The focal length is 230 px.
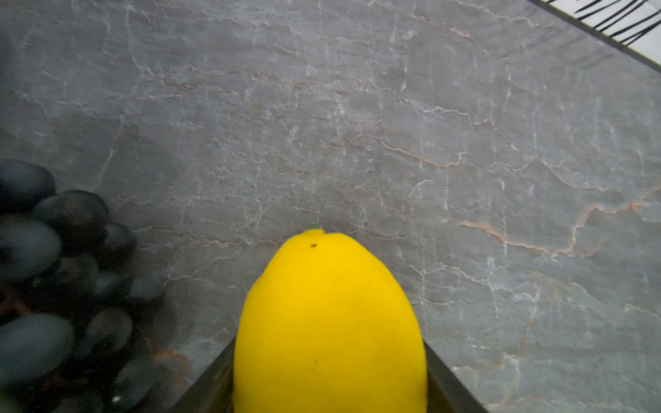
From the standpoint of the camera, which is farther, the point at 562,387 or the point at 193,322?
the point at 562,387

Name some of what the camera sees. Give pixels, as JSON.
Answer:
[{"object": "smooth yellow plastic lemon", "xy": [329, 314]}]

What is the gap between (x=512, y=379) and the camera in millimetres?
129

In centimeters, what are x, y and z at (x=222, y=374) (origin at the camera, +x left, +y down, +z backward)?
(3.2, 4.6, -6.9)

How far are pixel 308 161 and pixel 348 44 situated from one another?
7.8 cm

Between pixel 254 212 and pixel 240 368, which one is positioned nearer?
pixel 240 368

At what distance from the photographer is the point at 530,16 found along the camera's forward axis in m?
0.175

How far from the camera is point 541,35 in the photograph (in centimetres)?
17.3

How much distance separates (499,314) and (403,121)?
12.1 cm

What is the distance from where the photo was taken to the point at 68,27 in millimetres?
121

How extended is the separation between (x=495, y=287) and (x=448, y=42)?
0.153m

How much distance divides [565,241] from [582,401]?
87 mm

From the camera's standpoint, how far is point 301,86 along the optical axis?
13.6 centimetres

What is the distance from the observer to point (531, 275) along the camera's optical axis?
141 millimetres

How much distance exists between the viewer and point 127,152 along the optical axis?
11.6cm

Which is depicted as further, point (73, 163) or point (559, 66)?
point (559, 66)

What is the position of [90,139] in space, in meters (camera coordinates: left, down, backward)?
(0.118, -0.033, -0.114)

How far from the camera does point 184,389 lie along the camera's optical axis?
0.104 m
